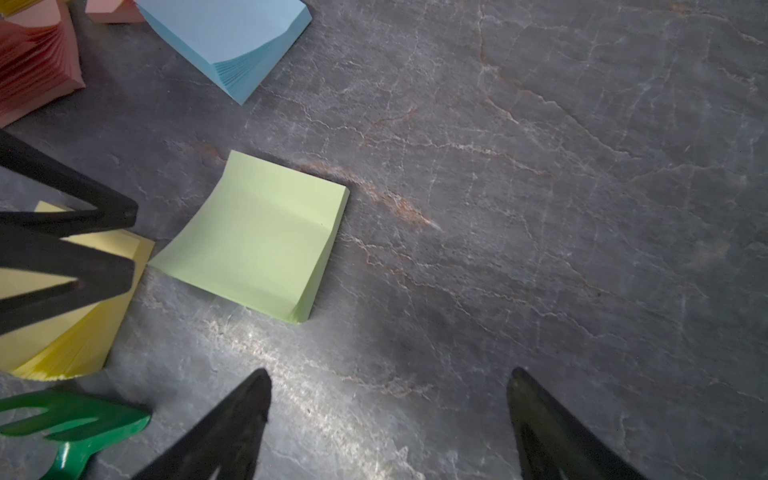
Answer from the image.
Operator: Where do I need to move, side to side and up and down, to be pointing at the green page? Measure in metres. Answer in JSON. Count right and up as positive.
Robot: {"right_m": -0.083, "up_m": 0.007}
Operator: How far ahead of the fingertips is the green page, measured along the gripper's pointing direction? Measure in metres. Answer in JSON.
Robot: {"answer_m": 0.080}
